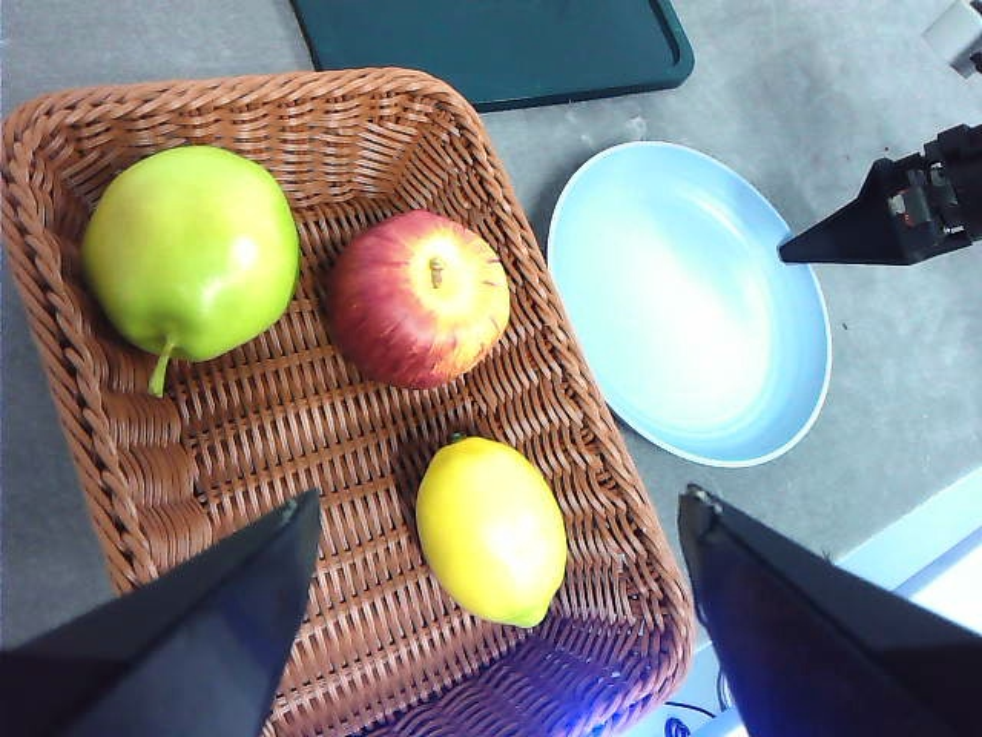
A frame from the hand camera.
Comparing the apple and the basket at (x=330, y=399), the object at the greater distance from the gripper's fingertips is the basket.
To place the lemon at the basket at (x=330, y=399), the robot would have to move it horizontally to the left in the image.
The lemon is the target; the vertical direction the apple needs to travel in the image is down.
